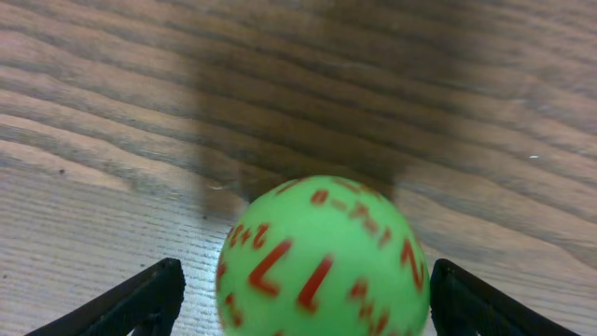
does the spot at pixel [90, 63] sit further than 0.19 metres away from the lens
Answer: nope
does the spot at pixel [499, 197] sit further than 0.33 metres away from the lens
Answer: nope
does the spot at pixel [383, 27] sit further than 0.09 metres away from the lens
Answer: yep
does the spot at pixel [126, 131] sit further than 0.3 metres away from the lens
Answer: nope
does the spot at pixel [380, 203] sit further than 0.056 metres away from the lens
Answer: yep
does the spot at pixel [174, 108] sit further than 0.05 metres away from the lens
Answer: yep
